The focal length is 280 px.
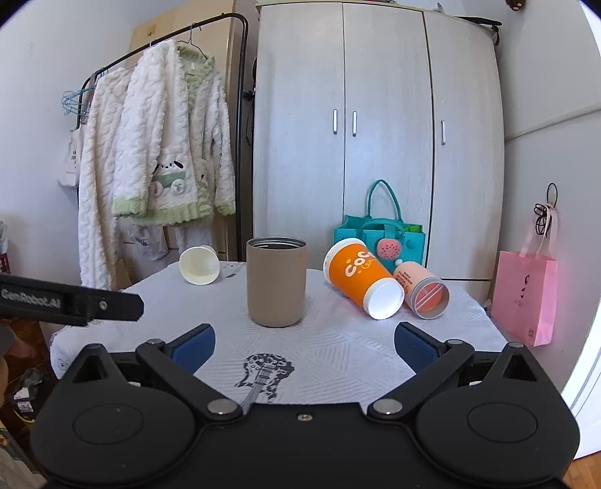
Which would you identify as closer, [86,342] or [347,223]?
[86,342]

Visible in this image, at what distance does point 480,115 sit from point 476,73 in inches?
7.91

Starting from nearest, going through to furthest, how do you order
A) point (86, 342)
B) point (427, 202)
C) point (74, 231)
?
point (86, 342) < point (427, 202) < point (74, 231)

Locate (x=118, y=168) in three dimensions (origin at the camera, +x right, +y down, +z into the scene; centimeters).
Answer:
(-53.7, -27.2, 64.4)

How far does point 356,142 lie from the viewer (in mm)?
977

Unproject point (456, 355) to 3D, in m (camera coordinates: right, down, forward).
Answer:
(0.050, 0.031, 0.079)

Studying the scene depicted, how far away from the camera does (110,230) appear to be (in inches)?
33.44

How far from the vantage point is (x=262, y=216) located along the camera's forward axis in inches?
43.07

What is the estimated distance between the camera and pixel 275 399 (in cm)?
22.5

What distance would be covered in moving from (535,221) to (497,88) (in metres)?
0.637

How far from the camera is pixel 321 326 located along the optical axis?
355 mm

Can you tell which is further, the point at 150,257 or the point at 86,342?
the point at 150,257

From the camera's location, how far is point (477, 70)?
812 millimetres

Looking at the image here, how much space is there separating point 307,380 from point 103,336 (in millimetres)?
262

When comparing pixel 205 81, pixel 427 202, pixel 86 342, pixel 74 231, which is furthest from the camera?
pixel 74 231

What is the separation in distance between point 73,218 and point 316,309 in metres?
1.456

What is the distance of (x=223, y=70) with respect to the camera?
101.4 cm

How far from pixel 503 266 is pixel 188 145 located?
116.2 centimetres

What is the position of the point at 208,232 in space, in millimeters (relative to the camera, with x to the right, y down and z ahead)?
(-404, -128, 1121)

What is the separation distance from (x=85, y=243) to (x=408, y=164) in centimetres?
122.6

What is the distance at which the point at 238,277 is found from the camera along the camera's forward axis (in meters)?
0.514

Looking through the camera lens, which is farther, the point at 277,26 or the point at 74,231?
the point at 74,231

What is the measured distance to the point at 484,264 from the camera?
41.10 inches
